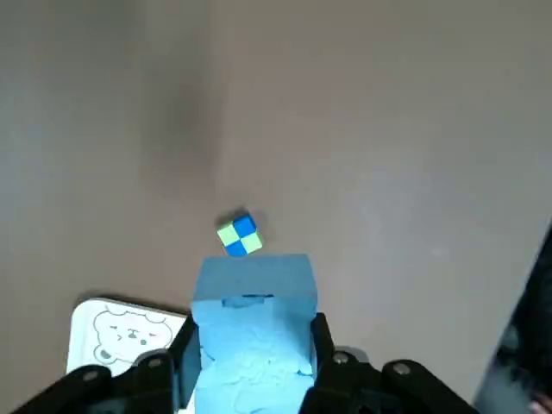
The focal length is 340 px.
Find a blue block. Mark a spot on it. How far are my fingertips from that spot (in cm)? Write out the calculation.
Where the fingertips would meet: pixel (258, 325), depth ≈ 15.6 cm
Blue block: pixel (244, 224), depth ≈ 37.3 cm
Ahead = object depth - fingertip depth = 37.3 - 15.6 = 21.7 cm
Right of the fingertips ≈ -2.8 cm
Down from the fingertips ≈ -3.7 cm
Distance = √(ahead² + right² + down²) = √(21.7² + (-2.8)² + (-3.7)²) = 22.2 cm
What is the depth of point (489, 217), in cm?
39.5
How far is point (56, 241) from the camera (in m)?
0.392
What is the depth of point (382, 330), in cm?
43.0
